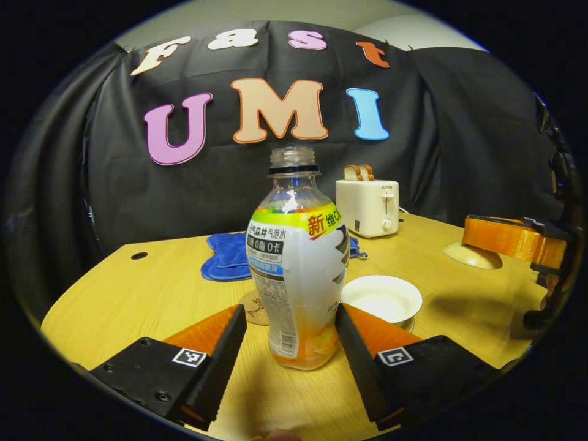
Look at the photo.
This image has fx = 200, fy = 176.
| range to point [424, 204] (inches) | 33.3 |
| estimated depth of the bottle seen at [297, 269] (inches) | 3.6 |
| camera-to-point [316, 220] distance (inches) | 3.7 |
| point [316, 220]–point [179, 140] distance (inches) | 27.3 |
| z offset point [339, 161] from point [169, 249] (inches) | 8.6 |
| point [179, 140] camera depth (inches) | 21.7 |
